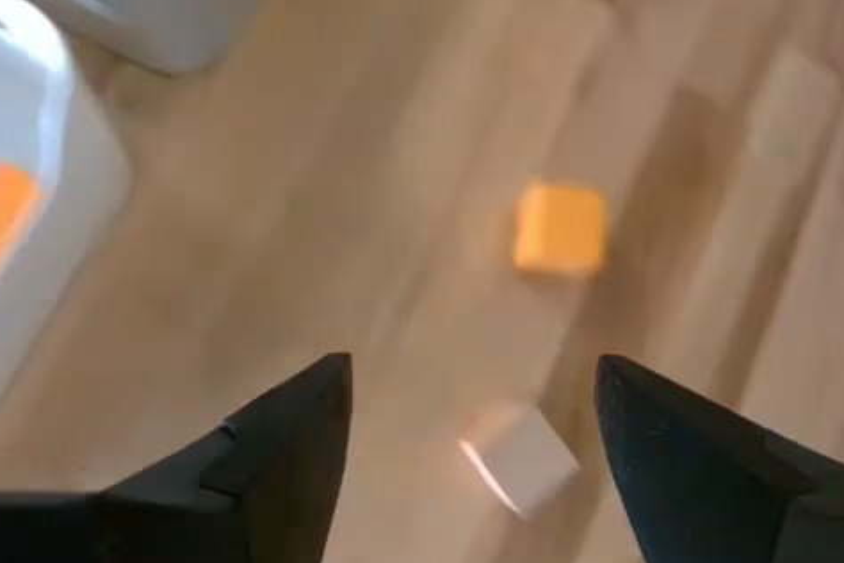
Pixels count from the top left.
Can you estimate how wide the pale cube at (520, 460) actually is? I need it in mm.

31 millimeters

Checking: how far is the pale cube at (520, 460) from my camera right now? I need it in mm.

210 millimeters

